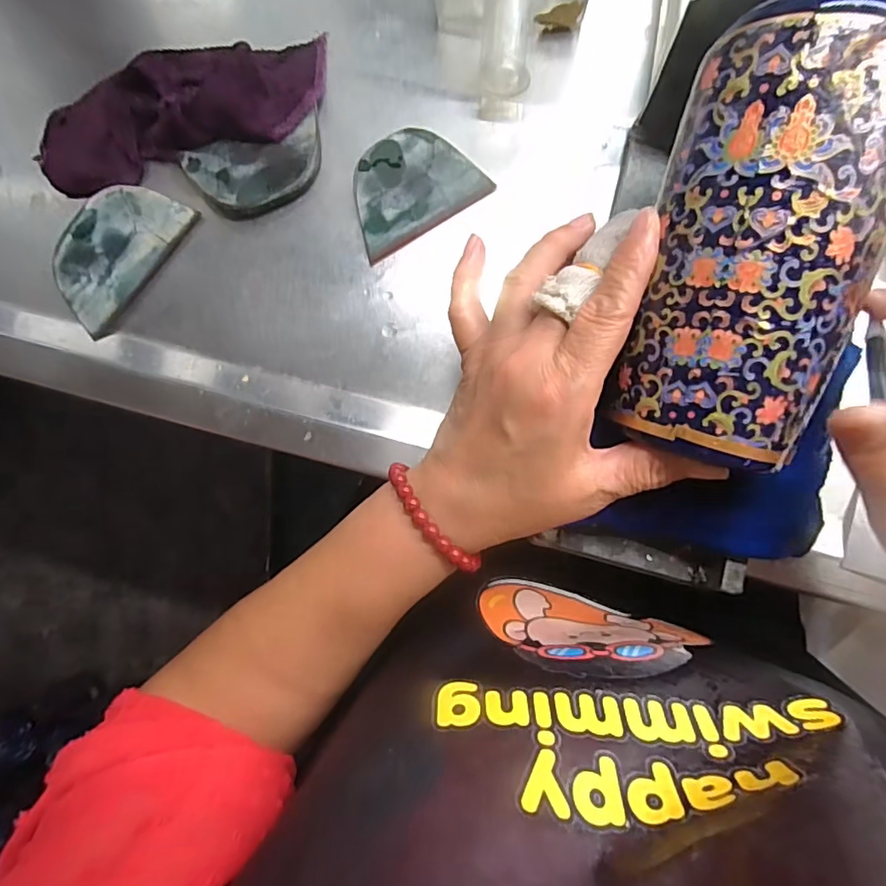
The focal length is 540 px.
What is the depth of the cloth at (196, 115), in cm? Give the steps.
Edges: (39, 150), (327, 62)
Physical size ≈ 18.5 cm
Size in the image = √((327 - 39)² + (150 - 62)²) = 301 px
Distance = focal length × physical size / size in the image = 540 × 18.5 / 301 = 33.2 cm
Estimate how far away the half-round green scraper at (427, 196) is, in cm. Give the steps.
Edges: (367, 259), (493, 181)
Physical size ≈ 8.8 cm
Size in the image = √((493 - 367)² + (259 - 181)²) = 148 px
Distance = focal length × physical size / size in the image = 540 × 8.8 / 148 = 32.1 cm
